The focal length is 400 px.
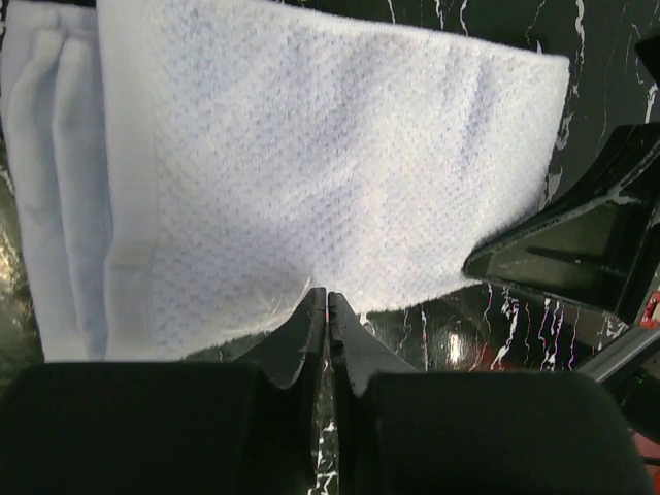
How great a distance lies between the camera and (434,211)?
0.202 meters

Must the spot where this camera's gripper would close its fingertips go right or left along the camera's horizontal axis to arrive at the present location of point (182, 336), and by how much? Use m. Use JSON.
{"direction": "left", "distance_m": 0.054}

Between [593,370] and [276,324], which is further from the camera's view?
[593,370]

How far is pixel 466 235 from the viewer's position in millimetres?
219

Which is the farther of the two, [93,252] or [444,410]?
[93,252]

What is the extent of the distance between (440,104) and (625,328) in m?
0.377

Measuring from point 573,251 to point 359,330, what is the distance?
0.176 meters

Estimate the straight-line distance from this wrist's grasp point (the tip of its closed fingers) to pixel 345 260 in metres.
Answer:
0.035

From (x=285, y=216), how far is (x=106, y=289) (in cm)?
6.8

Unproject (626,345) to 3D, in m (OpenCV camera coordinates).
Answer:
(0.319, 0.102, 0.430)

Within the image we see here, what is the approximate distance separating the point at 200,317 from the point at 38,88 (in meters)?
0.091

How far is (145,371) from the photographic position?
3.4 cm

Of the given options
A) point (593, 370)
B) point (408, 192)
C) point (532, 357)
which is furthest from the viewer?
point (593, 370)

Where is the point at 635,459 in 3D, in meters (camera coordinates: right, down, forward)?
(0.023, 0.016, 0.030)

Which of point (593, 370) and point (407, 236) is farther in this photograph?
point (593, 370)

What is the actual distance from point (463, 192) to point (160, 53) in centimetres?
14.9

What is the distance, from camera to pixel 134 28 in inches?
4.80

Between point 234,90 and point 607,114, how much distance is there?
270 millimetres

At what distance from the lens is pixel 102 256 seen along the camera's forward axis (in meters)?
0.135

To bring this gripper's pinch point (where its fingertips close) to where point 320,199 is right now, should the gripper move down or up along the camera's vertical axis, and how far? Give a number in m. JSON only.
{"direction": "up", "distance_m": 0.040}

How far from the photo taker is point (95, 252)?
0.438ft

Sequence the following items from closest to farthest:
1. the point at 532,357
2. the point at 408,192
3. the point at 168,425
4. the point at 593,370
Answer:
the point at 168,425 → the point at 408,192 → the point at 532,357 → the point at 593,370

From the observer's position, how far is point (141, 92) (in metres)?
0.127

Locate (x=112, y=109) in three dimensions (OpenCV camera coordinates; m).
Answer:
(-0.068, -0.044, 0.124)

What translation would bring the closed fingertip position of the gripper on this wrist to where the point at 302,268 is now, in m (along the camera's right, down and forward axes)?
(-0.010, -0.012, 0.020)

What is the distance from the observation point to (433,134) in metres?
0.184

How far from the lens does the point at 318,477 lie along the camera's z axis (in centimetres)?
24.0
